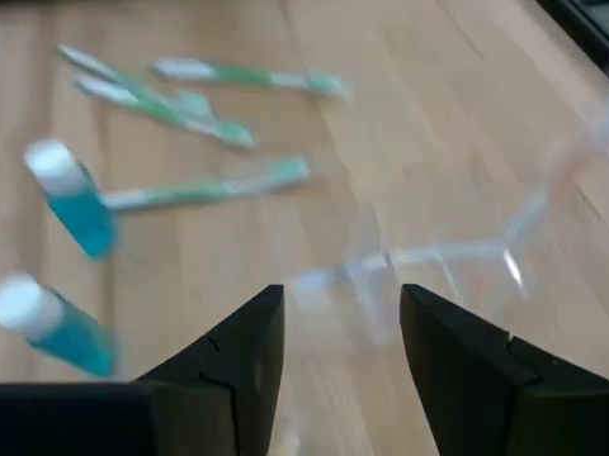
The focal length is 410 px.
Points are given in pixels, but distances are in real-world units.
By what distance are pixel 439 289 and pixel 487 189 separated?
104mm

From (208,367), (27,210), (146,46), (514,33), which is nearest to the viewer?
(208,367)

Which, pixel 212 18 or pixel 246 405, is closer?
pixel 246 405

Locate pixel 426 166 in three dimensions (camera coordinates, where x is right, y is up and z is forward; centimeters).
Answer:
(10.3, 5.2, 34.4)

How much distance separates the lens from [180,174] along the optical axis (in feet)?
1.078

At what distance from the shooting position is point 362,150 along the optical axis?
0.350 meters

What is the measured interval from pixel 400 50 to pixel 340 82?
3.36 inches

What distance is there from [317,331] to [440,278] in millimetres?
97

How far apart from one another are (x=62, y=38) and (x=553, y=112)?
1.597ft

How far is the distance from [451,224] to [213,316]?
18.9 centimetres

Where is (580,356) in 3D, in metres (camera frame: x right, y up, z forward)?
(0.182, -0.085, 0.268)

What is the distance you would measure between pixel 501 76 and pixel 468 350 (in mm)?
414

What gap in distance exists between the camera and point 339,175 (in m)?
0.335

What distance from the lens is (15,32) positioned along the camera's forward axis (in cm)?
40.9

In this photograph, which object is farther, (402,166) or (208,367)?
(402,166)

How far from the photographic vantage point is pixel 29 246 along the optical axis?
292 millimetres

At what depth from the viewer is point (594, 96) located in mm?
398

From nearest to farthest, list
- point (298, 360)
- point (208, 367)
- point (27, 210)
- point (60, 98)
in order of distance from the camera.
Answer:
point (208, 367), point (298, 360), point (27, 210), point (60, 98)

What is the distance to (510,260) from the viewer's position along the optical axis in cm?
30.2

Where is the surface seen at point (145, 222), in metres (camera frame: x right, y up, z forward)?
(-0.119, 0.004, 0.305)

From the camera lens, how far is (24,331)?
18.2 cm

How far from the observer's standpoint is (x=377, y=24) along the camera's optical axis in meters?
0.441
